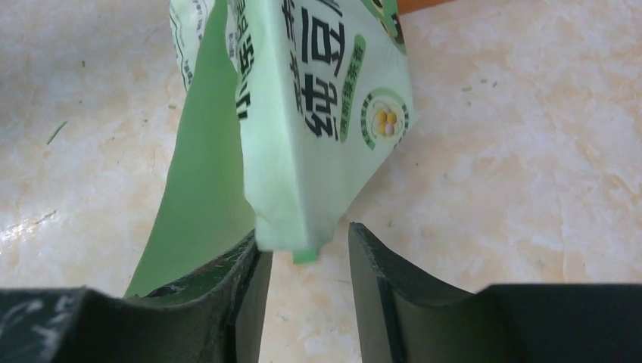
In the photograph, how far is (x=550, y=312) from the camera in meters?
0.03

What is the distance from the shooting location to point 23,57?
1.054 feet

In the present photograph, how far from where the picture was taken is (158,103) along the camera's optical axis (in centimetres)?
30.5

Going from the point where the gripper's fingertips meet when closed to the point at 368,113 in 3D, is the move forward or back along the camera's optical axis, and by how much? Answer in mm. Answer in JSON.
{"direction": "forward", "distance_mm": 33}

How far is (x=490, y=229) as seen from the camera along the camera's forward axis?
10.56 inches

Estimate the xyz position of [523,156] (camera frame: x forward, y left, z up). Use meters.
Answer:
(0.280, -0.174, 0.024)

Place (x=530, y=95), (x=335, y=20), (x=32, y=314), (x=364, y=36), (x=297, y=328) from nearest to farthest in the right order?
(x=32, y=314)
(x=335, y=20)
(x=364, y=36)
(x=297, y=328)
(x=530, y=95)

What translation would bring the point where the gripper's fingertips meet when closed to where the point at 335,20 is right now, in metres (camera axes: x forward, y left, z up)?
(0.000, -0.010, 0.095)

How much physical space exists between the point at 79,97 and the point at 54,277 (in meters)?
0.17

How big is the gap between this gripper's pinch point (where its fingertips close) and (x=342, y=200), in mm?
20

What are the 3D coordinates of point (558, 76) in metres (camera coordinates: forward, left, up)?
(0.295, -0.216, 0.098)

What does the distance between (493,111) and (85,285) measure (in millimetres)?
382

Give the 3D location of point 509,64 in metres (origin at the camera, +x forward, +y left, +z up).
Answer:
(0.299, -0.173, 0.110)

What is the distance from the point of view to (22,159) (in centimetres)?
29.8

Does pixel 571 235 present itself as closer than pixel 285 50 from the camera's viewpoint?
No

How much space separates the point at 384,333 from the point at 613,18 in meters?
0.40

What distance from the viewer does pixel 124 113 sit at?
30.4cm

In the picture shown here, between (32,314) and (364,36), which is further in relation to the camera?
(364,36)

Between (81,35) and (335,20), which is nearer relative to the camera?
(335,20)

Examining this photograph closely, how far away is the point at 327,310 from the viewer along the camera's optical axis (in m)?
0.26

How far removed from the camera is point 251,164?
106 millimetres

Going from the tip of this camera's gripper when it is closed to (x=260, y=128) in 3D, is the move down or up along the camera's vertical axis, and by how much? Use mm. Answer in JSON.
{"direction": "up", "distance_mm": 38}

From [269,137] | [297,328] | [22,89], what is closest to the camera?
[269,137]

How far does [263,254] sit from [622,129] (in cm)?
33.3

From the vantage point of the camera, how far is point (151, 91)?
307 mm

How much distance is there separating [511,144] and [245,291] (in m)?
0.27
